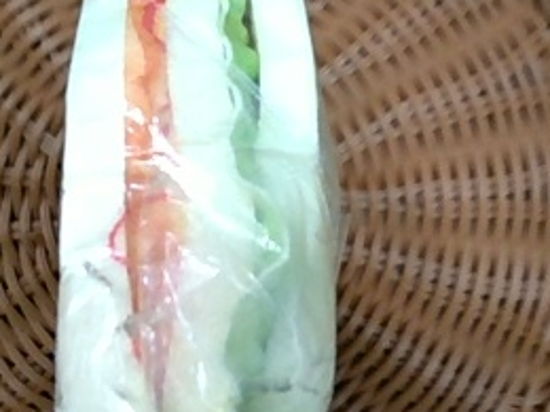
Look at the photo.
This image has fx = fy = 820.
sandwich in frame = Yes
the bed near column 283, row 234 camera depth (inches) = No bed visible
